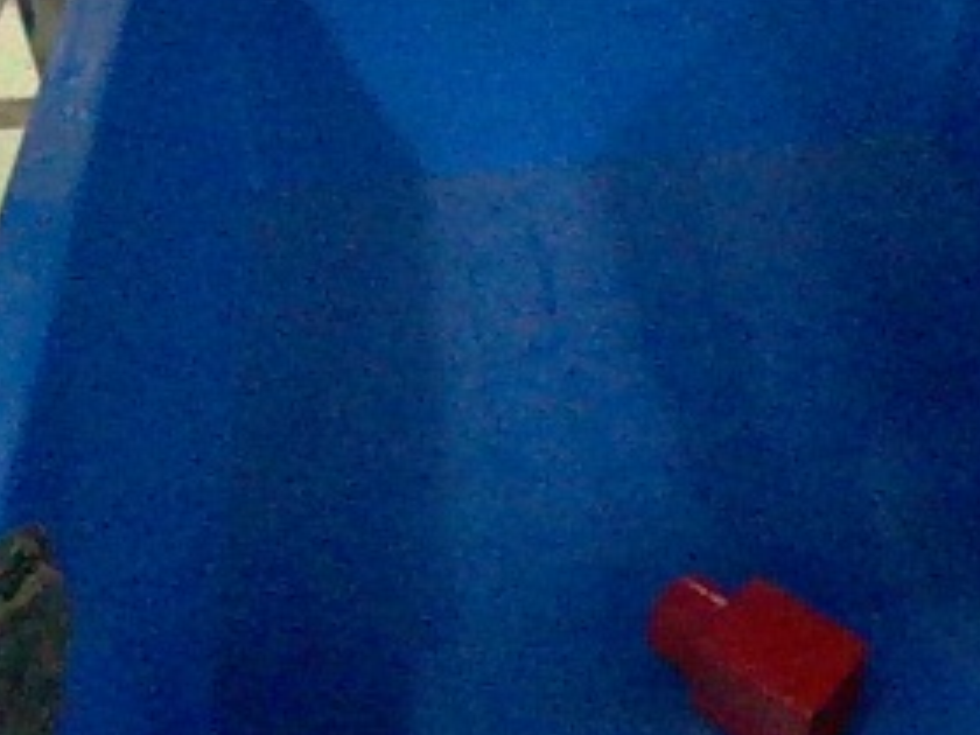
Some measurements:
[request] For the red block, is its width over 2 cm?
[reply] Yes.
[request] Guess the length of the red block. Give it in centimeters.
[reply] Probably 6.0 cm.
